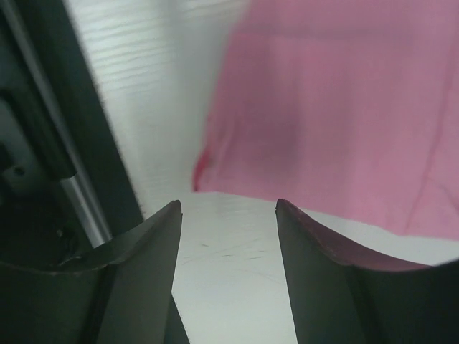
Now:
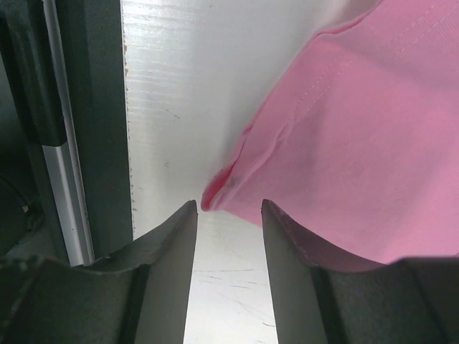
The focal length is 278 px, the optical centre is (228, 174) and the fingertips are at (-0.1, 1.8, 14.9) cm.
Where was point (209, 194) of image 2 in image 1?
[196, 178]
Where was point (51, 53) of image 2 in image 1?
[48, 107]
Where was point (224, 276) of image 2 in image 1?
[236, 252]
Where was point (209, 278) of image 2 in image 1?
[221, 256]
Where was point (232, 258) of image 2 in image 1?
[237, 232]
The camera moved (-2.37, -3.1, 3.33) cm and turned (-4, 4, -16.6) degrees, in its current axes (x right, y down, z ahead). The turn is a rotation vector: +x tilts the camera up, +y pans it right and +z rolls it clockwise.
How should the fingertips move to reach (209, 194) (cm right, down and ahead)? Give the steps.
In image 1: (196, 178)
Lens distortion: small
With the camera's turn undone = (196, 178) rotated by (4, -4, 16.6) degrees = (179, 147)
Shift in y = 147 - 194 = -47 px
Pixels from centre = 147 - 174 = -27 px
Depth = (focal length · move down - pixels from centre · move ahead) / shift = (278 · (-3.1) - (-27) · 3.33) / (-47) = (-861.8 - (-89.91)) / (-47) = -771.89 / (-47) = 16.4 cm
Right of the camera = (x - centre x) · depth / focal length = (209 - 228) · 16.4 / 278 = -1.1 cm
Down from the camera = (y - centre y) · depth / focal length = (194 - 174) · 16.4 / 278 = 1.2 cm
Offset = (right, down, depth) - fingertips = (-1.1, 1.2, 16.4) - (-0.1, 1.8, 14.9) = (-1.0, -0.6, 1.5) cm
Would closing now pinch that exact spot? maybe
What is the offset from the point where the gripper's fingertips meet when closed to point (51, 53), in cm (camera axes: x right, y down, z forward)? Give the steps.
In image 1: (48, 107)
Lens distortion: small
With the camera's turn undone = (48, 107) rotated by (4, -4, 16.6) degrees = (46, 27)
Shift in y = 27 - 53 = -26 px
Pixels from centre = 27 - 174 = -147 px
Depth = (focal length · move down - pixels from centre · move ahead) / shift = (278 · (-3.1) - (-147) · 3.33) / (-26) = (-861.8 - (-489.51)) / (-26) = -372.29 / (-26) = 14.3 cm
Right of the camera = (x - centre x) · depth / focal length = (51 - 228) · 14.3 / 278 = -9.1 cm
Down from the camera = (y - centre y) · depth / focal length = (53 - 174) · 14.3 / 278 = -6.2 cm
Offset = (right, down, depth) - fingertips = (-9.1, -6.2, 14.3) - (-0.1, 1.8, 14.9) = (-9.0, -8.0, -0.6) cm
Would closing now pinch that exact spot? no
